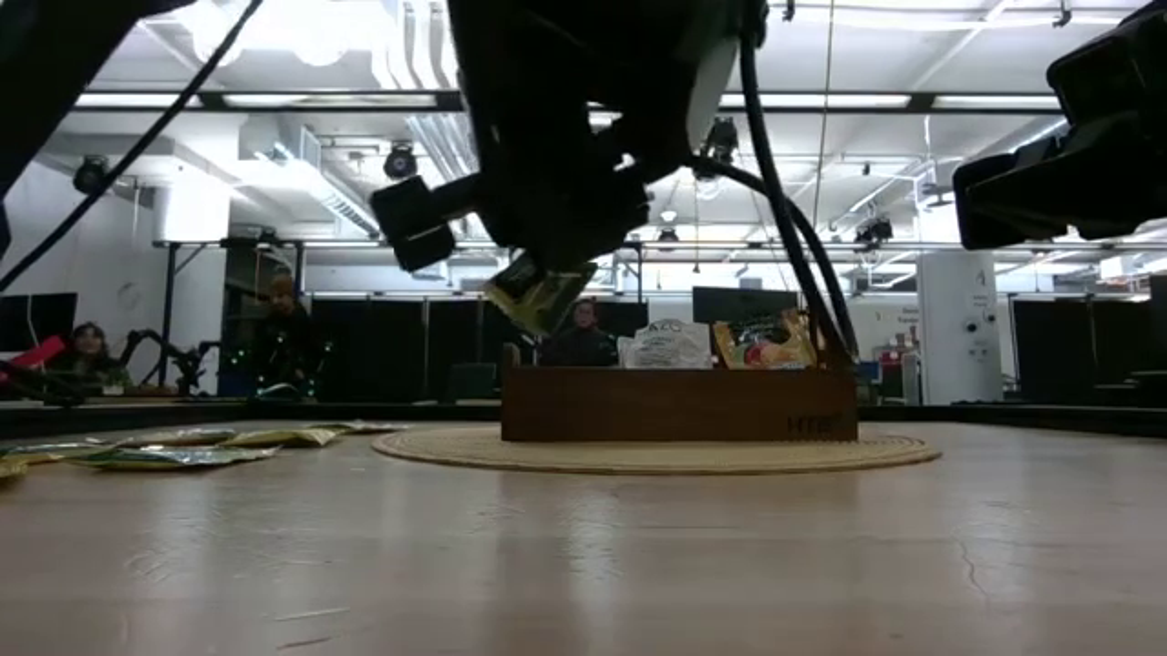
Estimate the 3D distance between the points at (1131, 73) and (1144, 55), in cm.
1.0
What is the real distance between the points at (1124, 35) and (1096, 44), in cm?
1.2
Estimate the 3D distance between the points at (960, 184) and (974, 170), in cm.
1.7
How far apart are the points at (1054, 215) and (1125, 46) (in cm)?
9.9
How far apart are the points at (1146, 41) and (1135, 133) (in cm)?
6.1
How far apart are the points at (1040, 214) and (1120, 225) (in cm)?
4.0
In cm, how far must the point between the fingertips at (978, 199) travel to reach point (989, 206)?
0.8
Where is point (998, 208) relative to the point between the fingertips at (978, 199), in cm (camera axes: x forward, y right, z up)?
-0.5, 0.7, -0.6
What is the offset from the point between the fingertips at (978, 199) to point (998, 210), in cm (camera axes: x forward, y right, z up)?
-0.4, 0.8, -0.7
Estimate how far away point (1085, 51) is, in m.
0.345
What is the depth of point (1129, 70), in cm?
32.6
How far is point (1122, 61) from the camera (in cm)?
32.7
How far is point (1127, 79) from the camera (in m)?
0.329
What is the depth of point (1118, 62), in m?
0.329
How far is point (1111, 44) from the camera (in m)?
0.328
